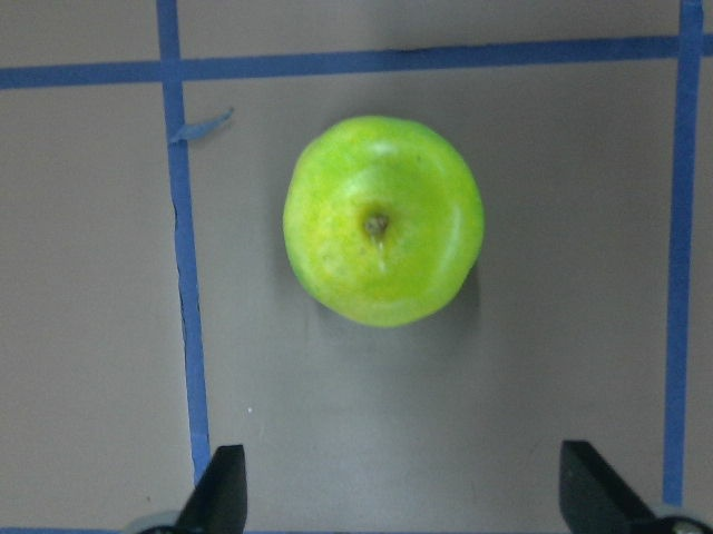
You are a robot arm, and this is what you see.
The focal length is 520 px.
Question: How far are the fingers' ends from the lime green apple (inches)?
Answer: around 4 in

